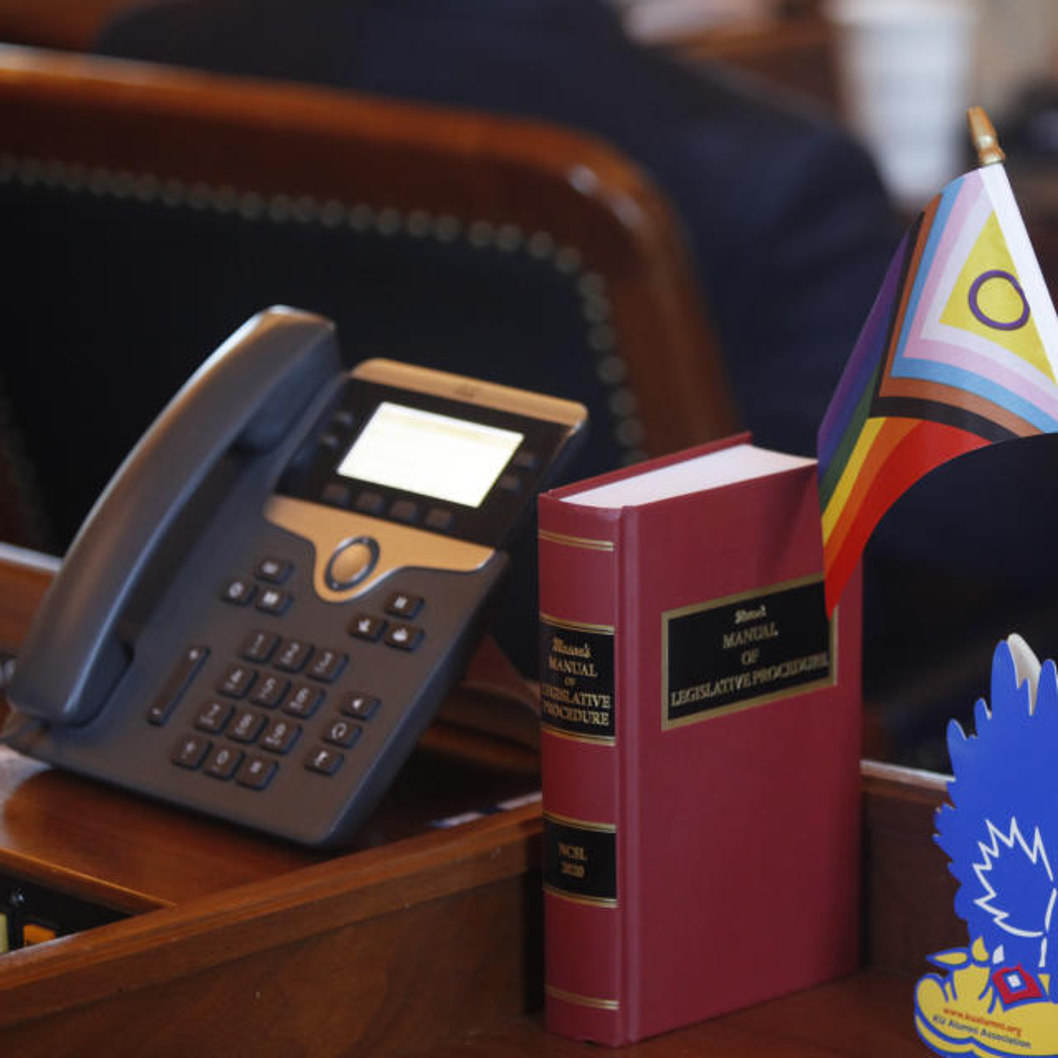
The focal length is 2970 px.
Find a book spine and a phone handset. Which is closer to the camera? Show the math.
Book spine: pixel (584, 769), depth ≈ 108.2 cm
Phone handset: pixel (159, 500), depth ≈ 120.1 cm
Comparison: 108.2 < 120.1
Answer: book spine
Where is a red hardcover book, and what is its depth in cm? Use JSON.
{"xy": [693, 741], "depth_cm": 109.4}
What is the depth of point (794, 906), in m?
1.130
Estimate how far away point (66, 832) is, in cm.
116.3
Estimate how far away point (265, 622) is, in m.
1.197
